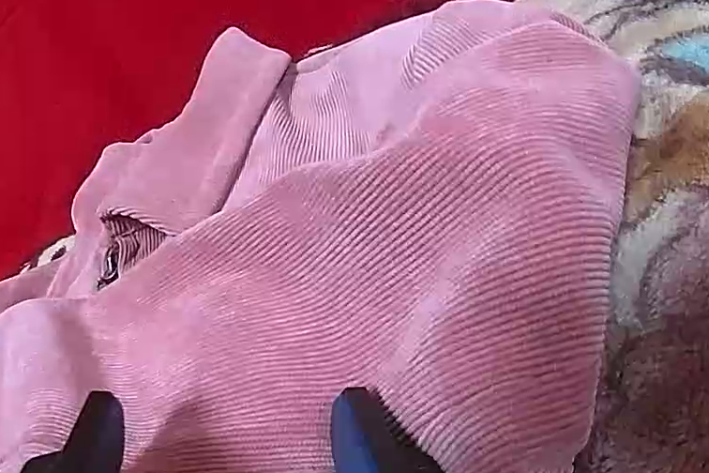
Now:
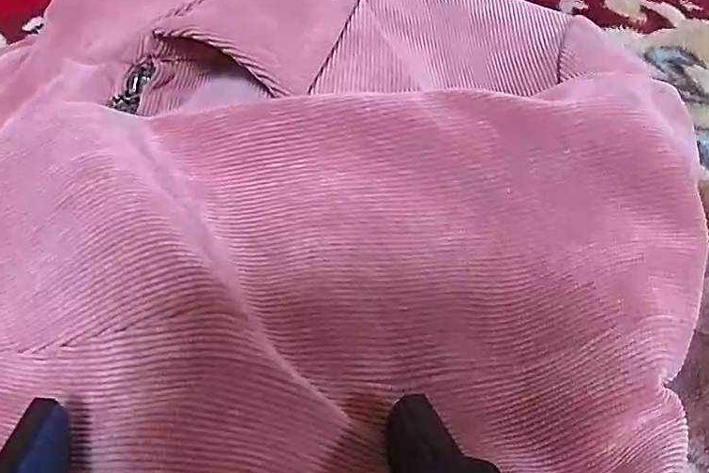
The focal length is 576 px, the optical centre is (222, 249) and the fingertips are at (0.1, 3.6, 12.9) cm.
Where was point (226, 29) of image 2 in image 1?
[133, 195]
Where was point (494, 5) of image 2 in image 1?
[381, 42]
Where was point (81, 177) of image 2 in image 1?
[19, 363]
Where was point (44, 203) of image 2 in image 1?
[5, 389]
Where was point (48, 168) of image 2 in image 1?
[4, 361]
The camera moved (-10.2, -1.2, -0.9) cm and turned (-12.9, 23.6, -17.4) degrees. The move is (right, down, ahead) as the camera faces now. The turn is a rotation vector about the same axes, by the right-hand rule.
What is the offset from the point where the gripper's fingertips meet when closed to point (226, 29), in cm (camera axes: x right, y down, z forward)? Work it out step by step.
Same point in image 1: (133, 195)
Lens distortion: small
With the camera's turn undone = (133, 195) rotated by (12.9, -23.6, 17.4) degrees = (-105, -34)
Disparity in x = -105 - 226 = -331 px
Pixels from centre = -105 - 222 = -327 px
Depth = (focal length * move right - pixels from centre * move ahead) / disparity = (576 * (-10.2) - (-327) * (-0.9)) / (-331) = (-5875.2 - 294.3) / (-331) = -6169.5 / (-331) = 18.6 cm
Right of the camera ~ 0.1 cm
Down from the camera ~ -7.5 cm
Offset = (right, down, depth) - fingertips = (0.1, -7.5, 18.6) - (0.1, 3.6, 12.9) = (0.0, -11.1, 5.7) cm
Between the fingers? no
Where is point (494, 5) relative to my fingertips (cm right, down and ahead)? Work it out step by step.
Same point in image 1: (381, 42)
Lens distortion: too large to triangulate
Depth by eye ~ 19.6 cm
Right of the camera ~ 10.8 cm
Down from the camera ~ -9.7 cm
Offset = (right, down, depth) - fingertips = (10.8, -9.7, 19.6) - (0.1, 3.6, 12.9) = (10.7, -13.3, 6.7) cm
Between the fingers? no
